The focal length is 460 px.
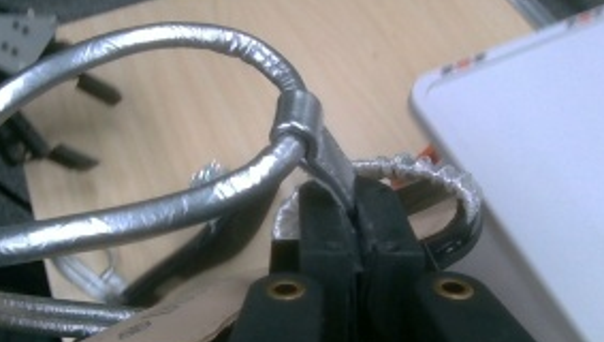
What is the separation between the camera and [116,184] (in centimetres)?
45.1

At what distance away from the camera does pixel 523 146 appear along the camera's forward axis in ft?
0.924

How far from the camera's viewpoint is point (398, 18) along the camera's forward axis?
1.862ft

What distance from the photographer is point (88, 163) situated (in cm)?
41.9

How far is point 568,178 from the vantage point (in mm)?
273

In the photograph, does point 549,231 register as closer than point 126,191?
Yes

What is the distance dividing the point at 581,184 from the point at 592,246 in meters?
0.039

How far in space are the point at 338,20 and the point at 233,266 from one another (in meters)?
0.322

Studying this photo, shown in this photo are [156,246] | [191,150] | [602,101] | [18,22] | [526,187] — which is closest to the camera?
[526,187]

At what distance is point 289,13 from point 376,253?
0.526 metres

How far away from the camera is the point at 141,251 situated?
420 mm

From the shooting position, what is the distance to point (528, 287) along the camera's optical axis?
0.817 ft

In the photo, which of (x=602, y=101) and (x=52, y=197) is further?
(x=52, y=197)

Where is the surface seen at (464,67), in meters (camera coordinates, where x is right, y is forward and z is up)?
(0.107, 0.309, 0.068)

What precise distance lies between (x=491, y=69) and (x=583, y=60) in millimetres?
66

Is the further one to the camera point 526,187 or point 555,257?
point 526,187

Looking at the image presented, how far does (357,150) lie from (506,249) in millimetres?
235

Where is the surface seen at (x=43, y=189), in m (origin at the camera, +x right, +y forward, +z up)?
(-0.251, 0.445, -0.018)

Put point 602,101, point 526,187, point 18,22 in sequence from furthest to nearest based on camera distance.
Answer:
1. point 18,22
2. point 602,101
3. point 526,187

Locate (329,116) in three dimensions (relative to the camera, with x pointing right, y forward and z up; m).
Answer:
(0.029, 0.494, 0.057)

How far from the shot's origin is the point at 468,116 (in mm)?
291

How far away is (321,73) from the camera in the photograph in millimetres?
522

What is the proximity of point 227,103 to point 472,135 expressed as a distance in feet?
0.943
